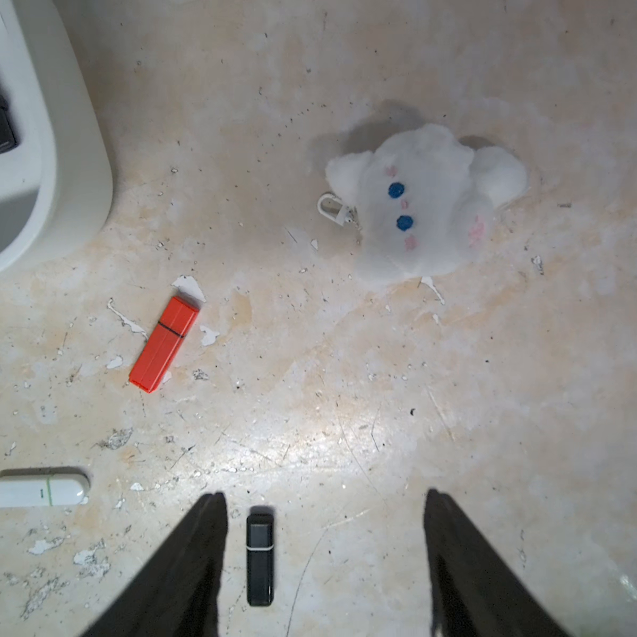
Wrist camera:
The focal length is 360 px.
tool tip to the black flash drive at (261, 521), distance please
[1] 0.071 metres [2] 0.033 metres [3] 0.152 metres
[3] 0.152 metres
